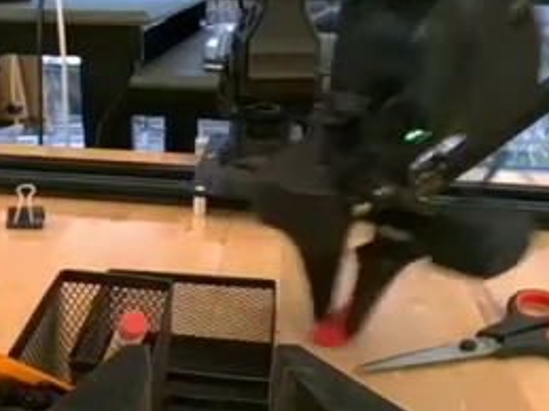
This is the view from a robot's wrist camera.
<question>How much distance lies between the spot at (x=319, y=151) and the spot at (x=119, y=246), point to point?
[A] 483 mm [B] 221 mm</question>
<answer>B</answer>
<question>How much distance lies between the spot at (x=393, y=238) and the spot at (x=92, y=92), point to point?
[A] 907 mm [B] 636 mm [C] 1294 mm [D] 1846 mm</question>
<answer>B</answer>
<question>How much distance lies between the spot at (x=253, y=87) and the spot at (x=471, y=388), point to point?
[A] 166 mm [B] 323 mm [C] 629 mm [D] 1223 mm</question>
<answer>B</answer>
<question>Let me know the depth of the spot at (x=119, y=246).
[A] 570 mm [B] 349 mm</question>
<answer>A</answer>
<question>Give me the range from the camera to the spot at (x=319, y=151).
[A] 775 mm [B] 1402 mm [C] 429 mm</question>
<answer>C</answer>
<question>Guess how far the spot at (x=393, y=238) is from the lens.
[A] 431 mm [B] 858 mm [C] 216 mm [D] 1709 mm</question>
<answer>A</answer>
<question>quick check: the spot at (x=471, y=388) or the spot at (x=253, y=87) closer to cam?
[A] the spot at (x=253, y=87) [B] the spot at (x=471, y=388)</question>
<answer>B</answer>
